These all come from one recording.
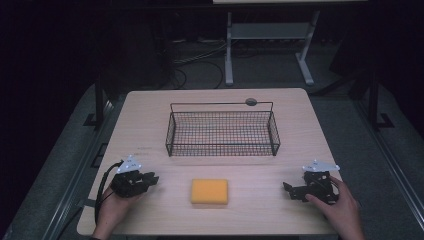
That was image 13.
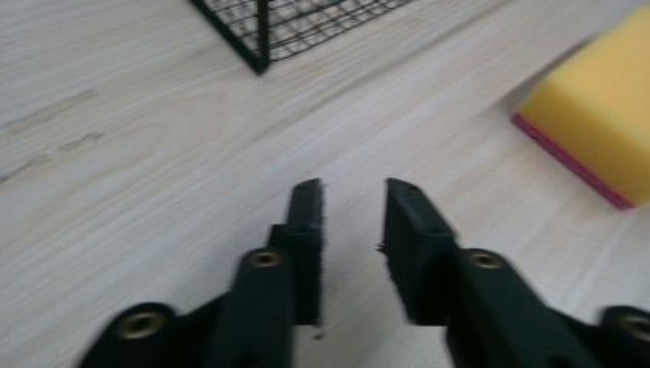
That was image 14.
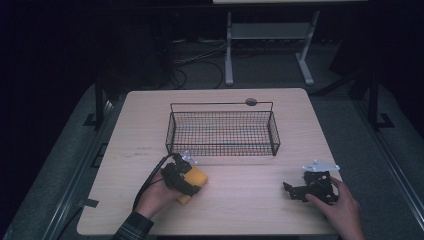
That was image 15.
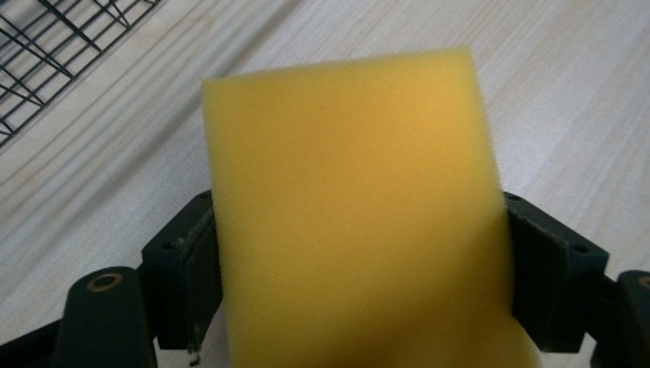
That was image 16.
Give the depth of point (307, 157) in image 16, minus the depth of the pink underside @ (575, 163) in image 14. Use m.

-0.085 meters

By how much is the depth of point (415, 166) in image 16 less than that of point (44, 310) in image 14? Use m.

0.040 meters

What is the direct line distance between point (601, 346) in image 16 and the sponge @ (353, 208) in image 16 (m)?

0.055 meters

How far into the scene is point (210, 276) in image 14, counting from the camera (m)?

0.129 meters

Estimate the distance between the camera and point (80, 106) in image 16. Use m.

0.115 meters

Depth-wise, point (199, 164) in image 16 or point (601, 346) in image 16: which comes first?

Point (601, 346) in image 16

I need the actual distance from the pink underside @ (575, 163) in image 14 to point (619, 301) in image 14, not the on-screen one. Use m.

0.064 meters

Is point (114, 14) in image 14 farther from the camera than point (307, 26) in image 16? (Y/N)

Y

